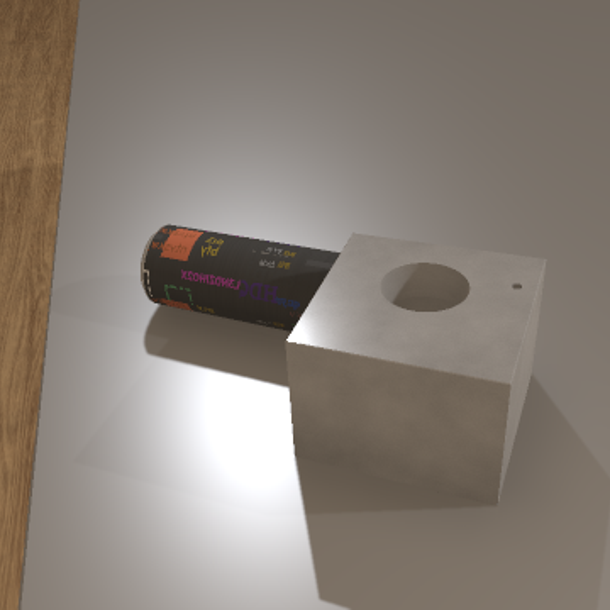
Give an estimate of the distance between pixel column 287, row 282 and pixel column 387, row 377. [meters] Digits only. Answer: 0.13
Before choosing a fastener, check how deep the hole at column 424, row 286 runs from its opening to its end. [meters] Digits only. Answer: 0.02
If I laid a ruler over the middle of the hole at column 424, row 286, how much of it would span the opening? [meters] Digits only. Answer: 0.04
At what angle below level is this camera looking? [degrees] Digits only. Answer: 35
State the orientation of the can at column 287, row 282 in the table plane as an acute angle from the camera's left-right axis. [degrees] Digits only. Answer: 22
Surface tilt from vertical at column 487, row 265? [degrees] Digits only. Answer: 90
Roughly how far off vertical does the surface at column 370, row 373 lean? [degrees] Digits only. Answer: 0
